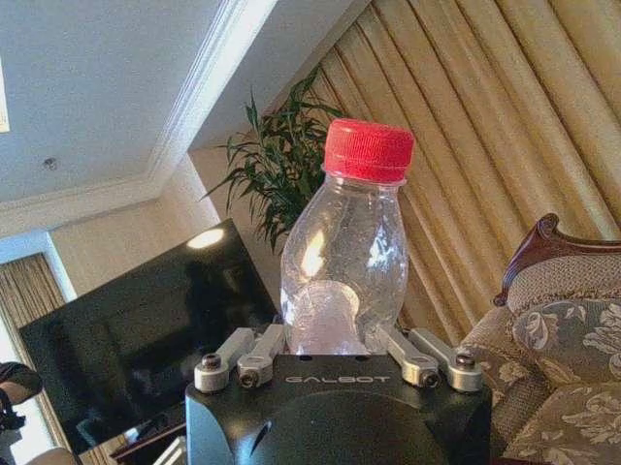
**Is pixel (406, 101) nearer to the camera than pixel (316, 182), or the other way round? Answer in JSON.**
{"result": "pixel (316, 182)"}

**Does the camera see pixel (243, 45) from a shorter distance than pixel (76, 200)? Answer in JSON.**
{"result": true}

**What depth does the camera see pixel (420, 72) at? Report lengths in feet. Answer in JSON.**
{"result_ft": 7.0}

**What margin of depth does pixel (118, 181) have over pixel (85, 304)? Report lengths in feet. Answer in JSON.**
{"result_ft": 2.3}

